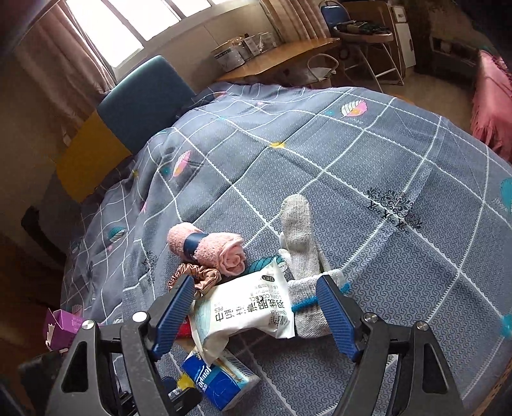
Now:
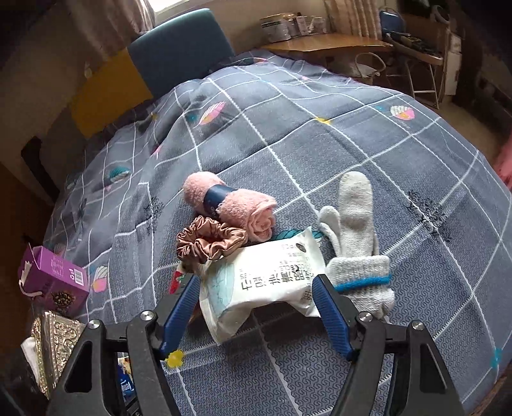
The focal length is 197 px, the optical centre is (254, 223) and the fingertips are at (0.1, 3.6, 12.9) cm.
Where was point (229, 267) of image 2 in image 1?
[207, 303]
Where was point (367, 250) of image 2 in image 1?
[314, 269]
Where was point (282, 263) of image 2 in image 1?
[249, 292]
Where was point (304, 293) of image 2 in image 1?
[270, 319]
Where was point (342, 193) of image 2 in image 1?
[283, 221]
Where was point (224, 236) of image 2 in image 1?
[203, 277]
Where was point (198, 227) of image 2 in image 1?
[182, 273]
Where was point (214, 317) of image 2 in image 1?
[201, 344]
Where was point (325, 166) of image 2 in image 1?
[282, 191]
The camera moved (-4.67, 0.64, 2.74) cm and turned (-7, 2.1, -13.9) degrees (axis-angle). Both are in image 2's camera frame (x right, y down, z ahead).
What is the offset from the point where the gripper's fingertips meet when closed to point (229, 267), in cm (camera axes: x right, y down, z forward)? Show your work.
In image 1: (207, 303)
Lens distortion: too large to triangulate
Depth by eye ≈ 15.8 cm
Right of the camera = (x − centre x) × depth / focal length = (229 − 254) × 15.8 / 197 = -2.0 cm
Down from the camera = (y − centre y) × depth / focal length = (267 − 223) × 15.8 / 197 = 3.5 cm
Offset = (right, down, depth) − fingertips = (-2.0, 3.5, 15.8) − (0.1, 3.6, 12.9) = (-2.1, -0.1, 2.9) cm
Between the fingers? no
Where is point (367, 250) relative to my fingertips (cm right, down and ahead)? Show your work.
In image 1: (314, 269)
Lens distortion: too large to triangulate
Depth by eye ≈ 12.8 cm
Right of the camera ≈ 8.4 cm
Down from the camera ≈ 2.0 cm
Offset = (right, down, depth) − fingertips = (8.4, 2.0, 12.8) − (0.1, 3.6, 12.9) = (8.3, -1.6, -0.1) cm
Between the fingers? no
